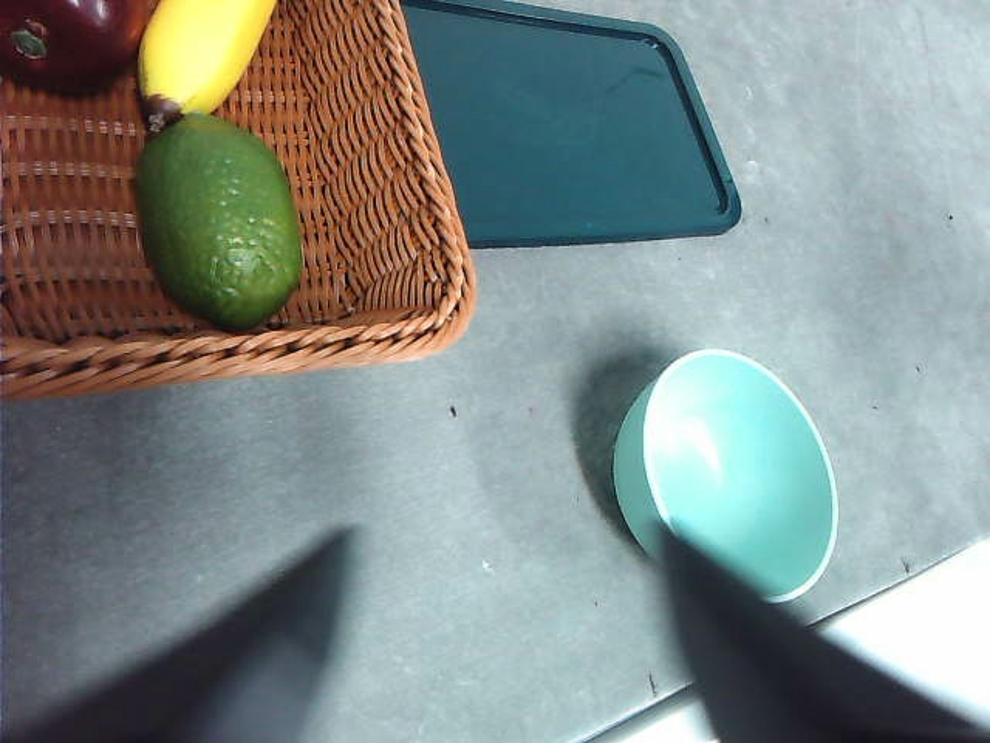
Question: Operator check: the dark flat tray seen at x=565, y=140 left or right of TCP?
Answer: Should be right.

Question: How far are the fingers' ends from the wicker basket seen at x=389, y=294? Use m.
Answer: I'd put it at 0.196 m.

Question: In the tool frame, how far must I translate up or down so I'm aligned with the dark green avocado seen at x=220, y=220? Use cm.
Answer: Go 3.5 cm up.

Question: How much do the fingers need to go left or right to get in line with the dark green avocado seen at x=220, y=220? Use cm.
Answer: Just about 9.9 cm left.

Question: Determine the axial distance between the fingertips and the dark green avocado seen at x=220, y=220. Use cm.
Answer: Something like 13.9 cm.

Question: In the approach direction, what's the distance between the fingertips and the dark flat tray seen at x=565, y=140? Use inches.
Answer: 13.7 in in the pointing direction.

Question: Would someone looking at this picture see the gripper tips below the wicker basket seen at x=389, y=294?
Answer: Yes.

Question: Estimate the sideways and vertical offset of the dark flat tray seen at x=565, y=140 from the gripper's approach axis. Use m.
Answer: It's 0.035 m right and 0.054 m up in the gripper's frame.

